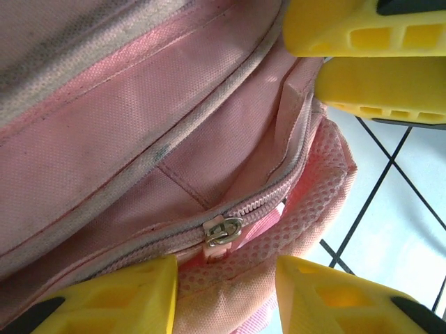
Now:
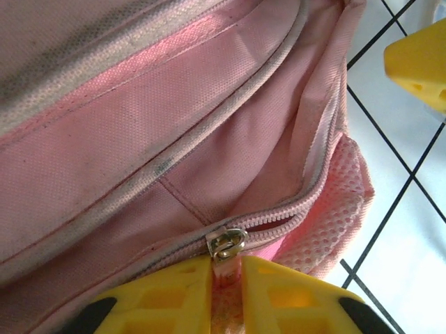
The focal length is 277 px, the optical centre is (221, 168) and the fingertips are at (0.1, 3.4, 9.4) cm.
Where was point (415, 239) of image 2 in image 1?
[396, 222]
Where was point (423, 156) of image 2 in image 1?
[401, 141]
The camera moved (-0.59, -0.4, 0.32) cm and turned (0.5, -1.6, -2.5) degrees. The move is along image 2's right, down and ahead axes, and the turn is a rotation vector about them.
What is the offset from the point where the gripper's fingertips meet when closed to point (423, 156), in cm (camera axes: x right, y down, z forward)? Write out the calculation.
Match in image 1: (401, 141)
Lens distortion: small
With the camera's turn undone = (401, 141) rotated by (-0.5, 1.6, 2.5) degrees = (413, 151)
Parallax in x = 413 - 423 = -10 px
Pixels from centre = 413 - 221 = 192 px
Depth = (focal length * move right - pixels from centre * move ahead) / parallax = (277 * (-0.59) - 192 * 0.32) / (-10) = (-163.43 - 61.44) / (-10) = -224.87 / (-10) = 22.5 cm
Right of the camera ~ 16.7 cm
Down from the camera ~ -1.0 cm
From the fingertips = (right, down, depth) - fingertips = (16.7, -1.0, 22.5) - (0.1, 3.4, 9.4) = (16.6, -4.4, 13.1) cm
Between the fingers? no
